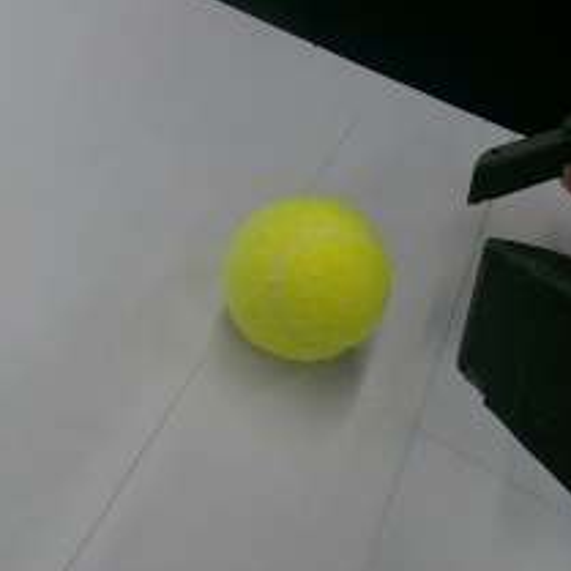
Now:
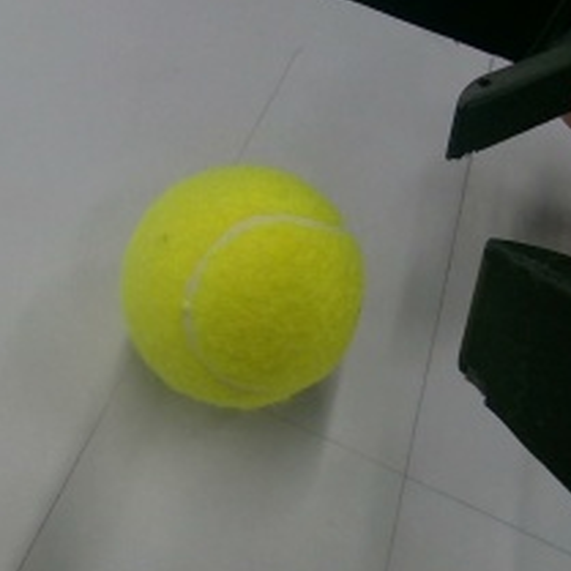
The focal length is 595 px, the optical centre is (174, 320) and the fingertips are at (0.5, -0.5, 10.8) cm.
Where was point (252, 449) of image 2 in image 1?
[303, 399]
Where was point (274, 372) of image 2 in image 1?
[326, 329]
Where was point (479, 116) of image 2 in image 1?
[492, 175]
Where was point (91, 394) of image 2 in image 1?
[195, 345]
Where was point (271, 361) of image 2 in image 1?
[325, 321]
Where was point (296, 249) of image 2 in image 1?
[346, 249]
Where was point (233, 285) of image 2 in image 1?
[304, 267]
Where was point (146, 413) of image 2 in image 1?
[233, 359]
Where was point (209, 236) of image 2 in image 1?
[290, 237]
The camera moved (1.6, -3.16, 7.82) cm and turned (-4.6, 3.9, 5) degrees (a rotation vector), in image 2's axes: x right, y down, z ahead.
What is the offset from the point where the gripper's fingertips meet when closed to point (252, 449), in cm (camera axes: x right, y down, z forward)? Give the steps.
Match in image 1: (303, 399)
Lens distortion: small
Without the rotation = (303, 399) rotated by (4.6, -3.9, -5) degrees = (265, 341)
Parallax in y = 341 - 449 = -108 px
Pixels from centre = 341 - 320 = 21 px
Depth = (focal length · move down - pixels from centre · move ahead) / parallax = (595 · (-3.16) - 21 · 7.82) / (-108) = (-1880.2 - 164.22) / (-108) = -2044.42 / (-108) = 18.9 cm
Right of the camera = (x - centre x) · depth / focal length = (252 - 174) · 18.9 / 595 = 2.5 cm
Down from the camera = (y - centre y) · depth / focal length = (449 - 320) · 18.9 / 595 = 4.1 cm
Offset = (right, down, depth) - fingertips = (2.5, 4.1, 18.9) - (0.5, -0.5, 10.8) = (2.0, 4.6, 8.1) cm
Is that point where the fingertips would close? no
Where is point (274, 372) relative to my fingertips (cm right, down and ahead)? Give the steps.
Match in image 1: (326, 329)
Lens distortion: small
Without the rotation = (326, 329) rotated by (4.6, -3.9, -5) degrees = (282, 270)
Parallax in y = 270 - 372 = -102 px
Pixels from centre = 270 - 320 = -50 px
Depth = (focal length · move down - pixels from centre · move ahead) / parallax = (595 · (-3.16) - (-50) · 7.82) / (-102) = (-1880.2 - (-391)) / (-102) = -1489.2 / (-102) = 14.6 cm
Right of the camera = (x - centre x) · depth / focal length = (274 - 174) · 14.6 / 595 = 2.5 cm
Down from the camera = (y - centre y) · depth / focal length = (372 - 320) · 14.6 / 595 = 1.3 cm
Offset = (right, down, depth) - fingertips = (2.5, 1.3, 14.6) - (0.5, -0.5, 10.8) = (2.0, 1.8, 3.8) cm
Is that point where the fingertips would close? no
